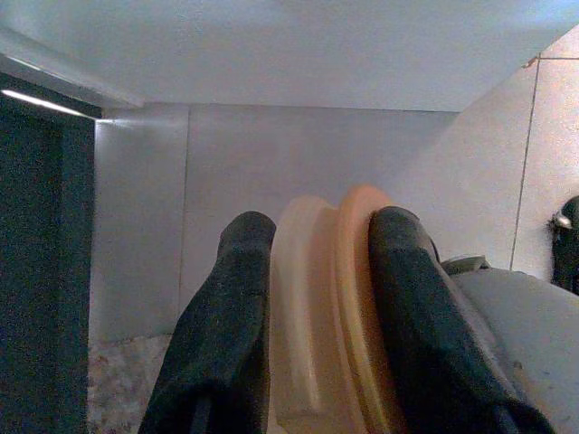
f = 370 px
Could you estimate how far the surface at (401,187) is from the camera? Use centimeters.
61.3 centimeters
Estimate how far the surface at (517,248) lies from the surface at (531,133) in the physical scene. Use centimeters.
18.3 centimeters
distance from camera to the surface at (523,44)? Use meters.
0.308 meters
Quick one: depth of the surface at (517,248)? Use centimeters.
59.1 centimeters
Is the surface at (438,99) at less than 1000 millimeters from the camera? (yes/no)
yes
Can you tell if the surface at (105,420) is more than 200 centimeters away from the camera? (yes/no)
no
